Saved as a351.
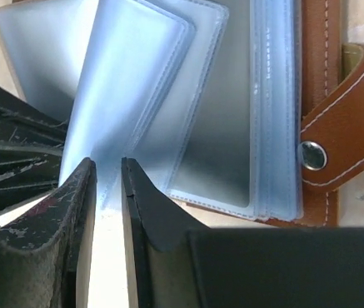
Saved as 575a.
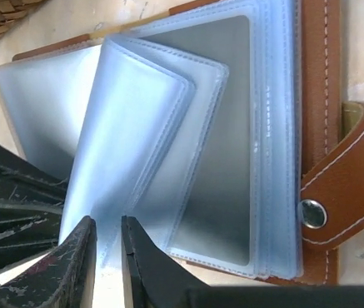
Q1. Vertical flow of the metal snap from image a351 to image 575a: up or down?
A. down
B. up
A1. A

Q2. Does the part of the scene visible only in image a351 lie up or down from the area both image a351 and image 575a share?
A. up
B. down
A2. B

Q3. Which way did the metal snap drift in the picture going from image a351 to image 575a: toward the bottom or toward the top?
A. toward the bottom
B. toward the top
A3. A

